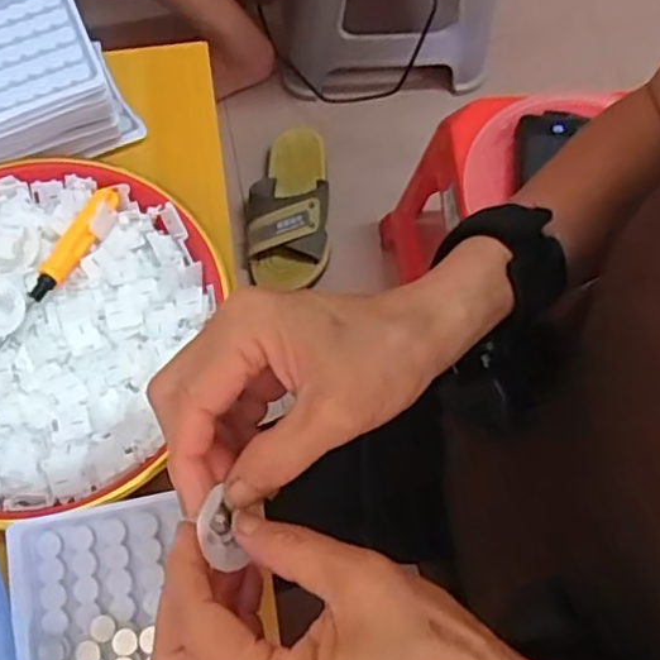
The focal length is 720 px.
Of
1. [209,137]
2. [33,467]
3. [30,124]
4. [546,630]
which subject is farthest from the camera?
[209,137]

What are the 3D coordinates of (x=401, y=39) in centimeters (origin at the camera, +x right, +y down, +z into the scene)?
(9.6, -40.2, 104.2)

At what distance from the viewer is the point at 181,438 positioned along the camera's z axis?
252 millimetres

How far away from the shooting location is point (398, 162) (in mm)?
1133

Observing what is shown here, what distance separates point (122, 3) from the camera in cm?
116.4

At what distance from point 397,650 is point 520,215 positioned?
0.191 metres

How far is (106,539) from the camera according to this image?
325mm

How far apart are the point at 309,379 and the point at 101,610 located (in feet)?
0.507

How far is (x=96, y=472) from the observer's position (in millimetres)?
367

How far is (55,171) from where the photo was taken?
437 millimetres

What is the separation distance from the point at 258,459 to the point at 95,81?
0.906ft

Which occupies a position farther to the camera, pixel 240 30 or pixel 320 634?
pixel 240 30

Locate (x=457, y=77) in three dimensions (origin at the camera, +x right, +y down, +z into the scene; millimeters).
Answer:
(184, -370, 1112)

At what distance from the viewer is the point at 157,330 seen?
402 mm

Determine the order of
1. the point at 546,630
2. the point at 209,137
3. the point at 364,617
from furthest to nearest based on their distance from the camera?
the point at 209,137
the point at 546,630
the point at 364,617

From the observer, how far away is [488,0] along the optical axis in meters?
1.061

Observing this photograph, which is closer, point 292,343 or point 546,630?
point 292,343

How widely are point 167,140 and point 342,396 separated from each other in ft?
1.206

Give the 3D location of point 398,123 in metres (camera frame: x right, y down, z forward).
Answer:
(0.101, -0.311, 1.128)

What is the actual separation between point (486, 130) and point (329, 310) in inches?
22.29

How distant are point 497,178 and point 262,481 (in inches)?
22.52

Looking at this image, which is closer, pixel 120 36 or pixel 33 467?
pixel 33 467

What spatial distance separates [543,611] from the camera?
0.964 ft
